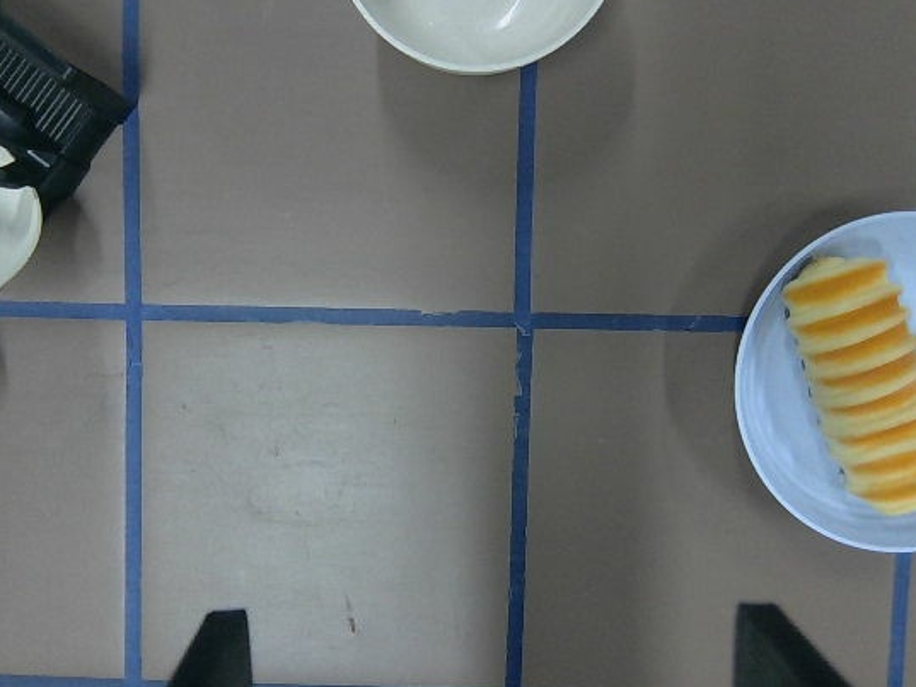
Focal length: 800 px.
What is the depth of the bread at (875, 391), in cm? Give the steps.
Actual span ≈ 15.7 cm
Edges: (831, 257), (915, 510)
Apparent span = √((915 - 831)² + (510 - 257)²) = 267 px
Depth = focal length · actual span / apparent span = 800 · 15.7 / 267 = 47.0 cm
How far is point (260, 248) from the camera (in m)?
0.480
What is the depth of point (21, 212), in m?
0.443
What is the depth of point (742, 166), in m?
0.473
